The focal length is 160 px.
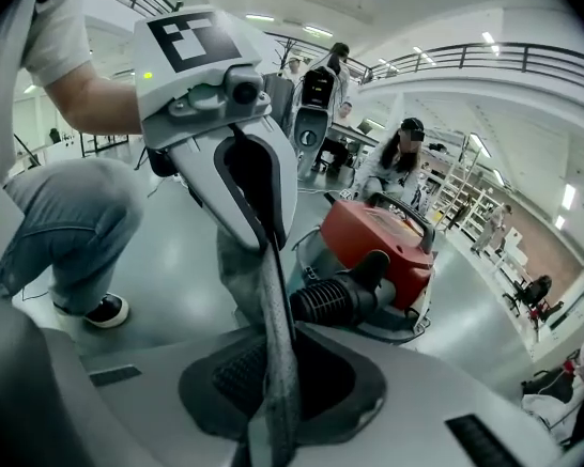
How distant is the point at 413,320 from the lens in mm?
194

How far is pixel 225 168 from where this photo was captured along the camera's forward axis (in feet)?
0.342

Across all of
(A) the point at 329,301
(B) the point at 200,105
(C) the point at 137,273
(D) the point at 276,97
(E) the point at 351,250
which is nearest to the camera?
(B) the point at 200,105

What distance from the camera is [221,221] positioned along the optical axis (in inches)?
4.00

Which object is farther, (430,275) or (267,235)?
(430,275)

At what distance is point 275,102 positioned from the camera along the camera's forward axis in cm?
173.1

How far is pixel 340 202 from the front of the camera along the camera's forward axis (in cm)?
25.2

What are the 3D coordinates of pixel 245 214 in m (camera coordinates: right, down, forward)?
(-0.032, -0.013, 0.109)

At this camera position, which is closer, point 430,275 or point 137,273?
point 430,275

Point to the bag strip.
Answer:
[276, 321]

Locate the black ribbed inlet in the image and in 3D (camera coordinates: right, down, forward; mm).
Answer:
(328, 298), at (38, 66, 155)

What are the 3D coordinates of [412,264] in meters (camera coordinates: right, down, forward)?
(0.152, 0.037, 0.176)

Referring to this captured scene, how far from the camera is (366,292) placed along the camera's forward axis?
0.547 ft

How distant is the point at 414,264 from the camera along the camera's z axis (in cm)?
17.7

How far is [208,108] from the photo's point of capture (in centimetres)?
8.8

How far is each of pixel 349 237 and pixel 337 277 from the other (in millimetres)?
64

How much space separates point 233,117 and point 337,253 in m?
0.202

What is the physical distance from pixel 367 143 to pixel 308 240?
2388 millimetres

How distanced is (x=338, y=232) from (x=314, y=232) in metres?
0.065
